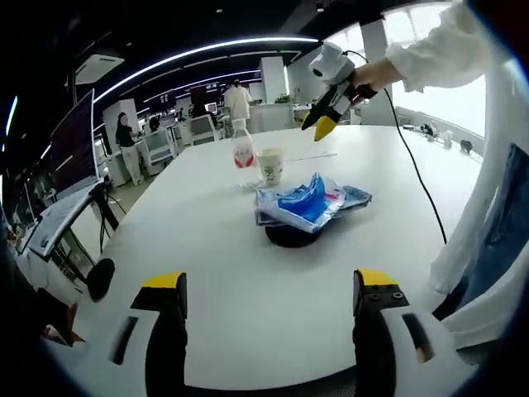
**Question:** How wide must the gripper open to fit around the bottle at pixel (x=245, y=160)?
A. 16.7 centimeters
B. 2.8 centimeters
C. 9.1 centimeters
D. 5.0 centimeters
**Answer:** D. 5.0 centimeters

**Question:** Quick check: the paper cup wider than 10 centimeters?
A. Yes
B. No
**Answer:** B. No

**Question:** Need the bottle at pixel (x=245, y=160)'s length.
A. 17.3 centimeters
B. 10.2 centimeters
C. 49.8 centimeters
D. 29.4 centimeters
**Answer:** A. 17.3 centimeters

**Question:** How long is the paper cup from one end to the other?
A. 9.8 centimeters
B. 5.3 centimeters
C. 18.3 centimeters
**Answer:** A. 9.8 centimeters

